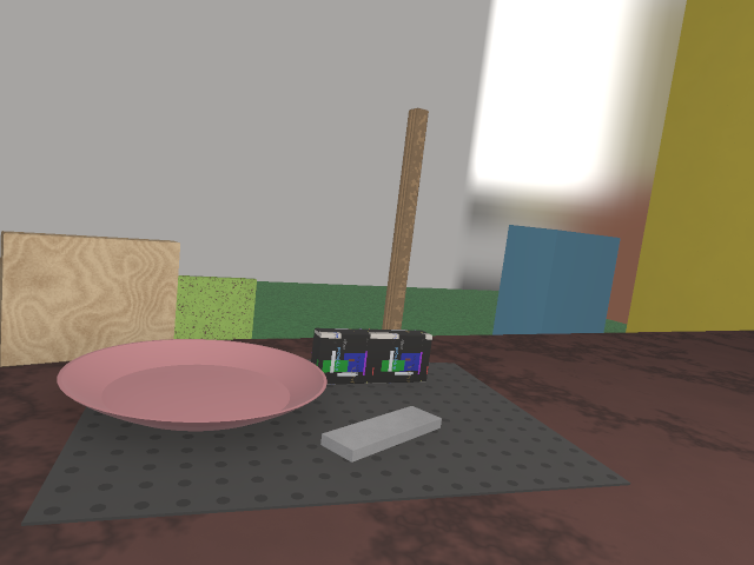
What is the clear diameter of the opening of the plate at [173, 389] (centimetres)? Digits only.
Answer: 19.0
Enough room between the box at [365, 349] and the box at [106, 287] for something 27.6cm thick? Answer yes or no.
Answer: No
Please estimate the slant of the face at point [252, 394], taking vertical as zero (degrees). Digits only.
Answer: 90
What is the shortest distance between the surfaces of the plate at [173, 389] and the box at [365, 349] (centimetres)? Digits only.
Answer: 0.5
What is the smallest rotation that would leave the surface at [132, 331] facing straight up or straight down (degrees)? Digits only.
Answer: 90
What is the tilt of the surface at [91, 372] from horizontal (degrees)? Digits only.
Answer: 32
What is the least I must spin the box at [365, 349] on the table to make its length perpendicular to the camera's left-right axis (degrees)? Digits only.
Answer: 65
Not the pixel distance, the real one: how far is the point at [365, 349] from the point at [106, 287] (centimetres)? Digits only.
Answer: 23.9
